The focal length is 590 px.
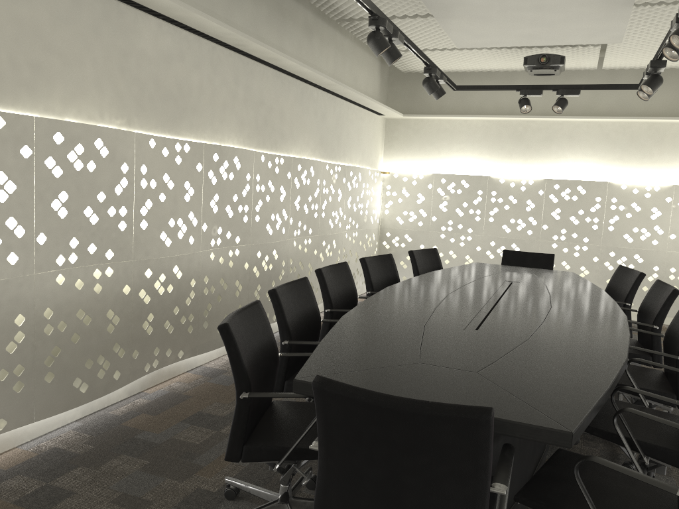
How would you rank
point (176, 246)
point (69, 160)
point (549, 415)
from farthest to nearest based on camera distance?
point (176, 246)
point (69, 160)
point (549, 415)

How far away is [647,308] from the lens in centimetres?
350

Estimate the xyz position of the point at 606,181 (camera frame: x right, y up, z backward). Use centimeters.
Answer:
(270, 74, -596)

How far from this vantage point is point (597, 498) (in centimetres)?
161

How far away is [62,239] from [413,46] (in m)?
2.30

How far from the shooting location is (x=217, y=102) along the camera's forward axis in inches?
146

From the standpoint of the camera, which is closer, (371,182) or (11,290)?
(11,290)

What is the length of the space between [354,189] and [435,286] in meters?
2.71

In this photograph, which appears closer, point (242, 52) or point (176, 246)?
point (176, 246)

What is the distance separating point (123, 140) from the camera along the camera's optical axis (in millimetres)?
2862

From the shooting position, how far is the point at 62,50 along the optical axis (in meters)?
2.57

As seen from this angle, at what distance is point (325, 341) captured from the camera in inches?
81.1

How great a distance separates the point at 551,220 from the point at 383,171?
190 cm

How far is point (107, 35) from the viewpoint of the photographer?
2796mm

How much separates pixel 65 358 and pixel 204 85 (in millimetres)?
1788

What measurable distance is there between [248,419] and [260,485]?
614 mm

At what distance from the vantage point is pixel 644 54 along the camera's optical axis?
5.09 meters

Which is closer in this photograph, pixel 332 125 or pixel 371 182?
pixel 332 125

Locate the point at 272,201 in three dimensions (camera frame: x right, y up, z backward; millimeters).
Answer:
(-495, 397, -4368)

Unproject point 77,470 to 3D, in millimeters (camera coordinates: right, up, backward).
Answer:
(-1057, -870, -2369)

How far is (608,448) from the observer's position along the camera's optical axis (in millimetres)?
2885

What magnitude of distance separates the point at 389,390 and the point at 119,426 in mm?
1756

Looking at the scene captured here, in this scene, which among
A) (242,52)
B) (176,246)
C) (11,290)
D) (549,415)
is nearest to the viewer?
(549,415)
